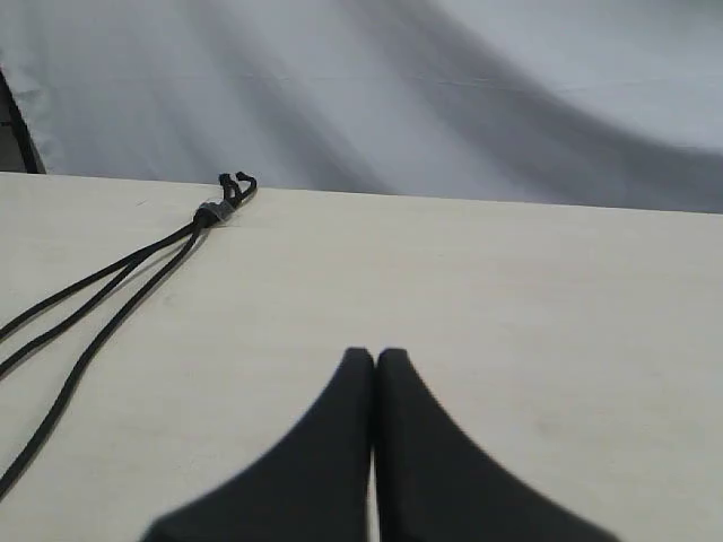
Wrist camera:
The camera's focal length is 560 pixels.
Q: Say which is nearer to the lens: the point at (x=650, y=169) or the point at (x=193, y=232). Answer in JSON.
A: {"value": "point at (x=193, y=232)"}
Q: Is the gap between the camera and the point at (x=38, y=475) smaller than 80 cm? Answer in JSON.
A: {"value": true}
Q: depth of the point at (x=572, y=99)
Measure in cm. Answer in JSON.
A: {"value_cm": 88.0}
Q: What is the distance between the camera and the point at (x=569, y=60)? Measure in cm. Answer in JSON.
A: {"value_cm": 85.1}
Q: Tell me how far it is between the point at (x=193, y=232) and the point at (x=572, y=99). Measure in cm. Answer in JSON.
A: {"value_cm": 62.0}
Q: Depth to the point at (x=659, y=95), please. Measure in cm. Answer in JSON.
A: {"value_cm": 85.7}
